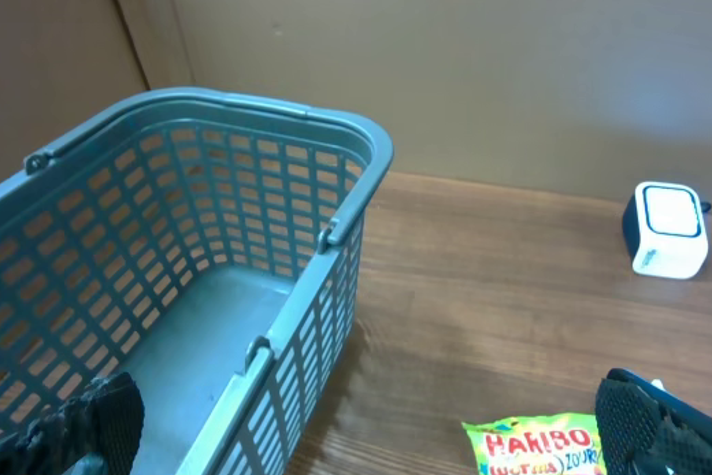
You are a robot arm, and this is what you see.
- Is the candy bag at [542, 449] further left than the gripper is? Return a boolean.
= false
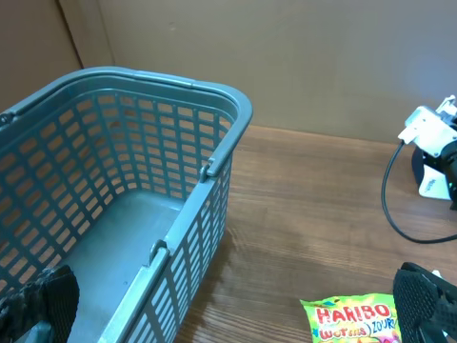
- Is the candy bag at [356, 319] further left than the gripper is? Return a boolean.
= false
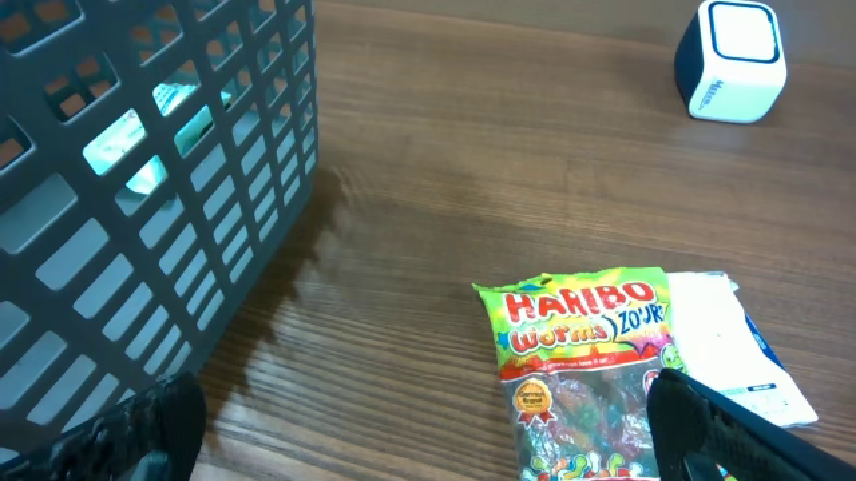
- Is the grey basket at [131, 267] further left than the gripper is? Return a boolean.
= true
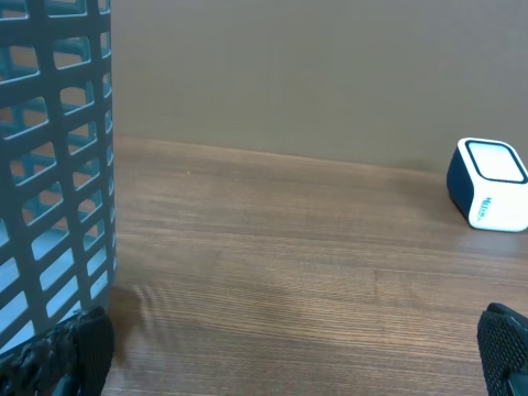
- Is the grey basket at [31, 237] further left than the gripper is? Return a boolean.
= true
